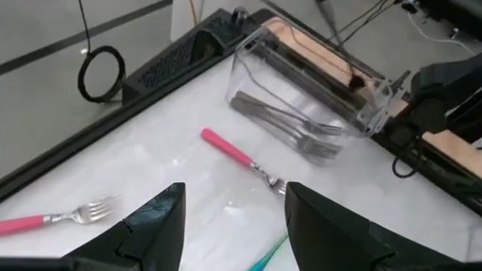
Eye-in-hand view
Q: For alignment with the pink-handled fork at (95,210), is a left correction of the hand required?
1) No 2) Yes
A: 2) Yes
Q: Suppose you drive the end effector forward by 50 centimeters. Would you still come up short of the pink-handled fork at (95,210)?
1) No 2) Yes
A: 1) No
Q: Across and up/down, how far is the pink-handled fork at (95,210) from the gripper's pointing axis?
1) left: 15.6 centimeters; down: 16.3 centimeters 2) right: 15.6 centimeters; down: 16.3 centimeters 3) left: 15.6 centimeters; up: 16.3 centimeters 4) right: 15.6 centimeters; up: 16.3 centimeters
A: 1) left: 15.6 centimeters; down: 16.3 centimeters
